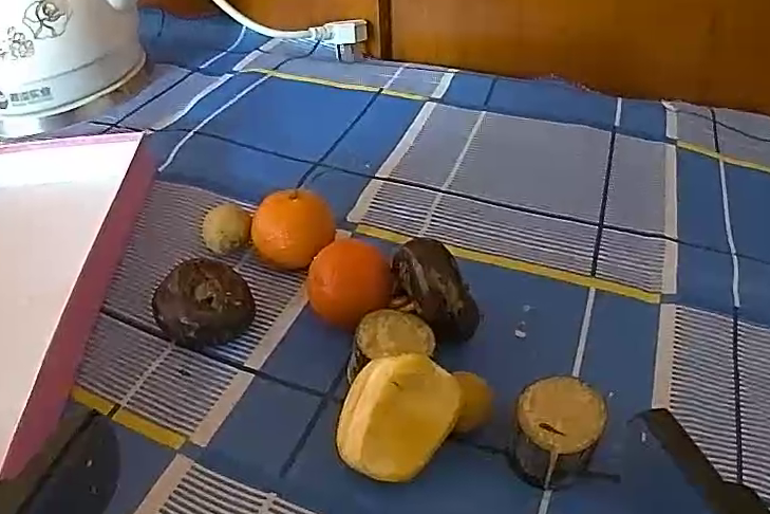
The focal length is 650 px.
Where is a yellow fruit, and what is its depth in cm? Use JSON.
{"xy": [401, 403], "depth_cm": 22.3}
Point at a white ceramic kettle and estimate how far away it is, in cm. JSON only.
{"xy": [50, 26], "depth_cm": 41.8}
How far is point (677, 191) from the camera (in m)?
0.369
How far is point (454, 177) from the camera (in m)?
0.387
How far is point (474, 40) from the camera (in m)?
0.521
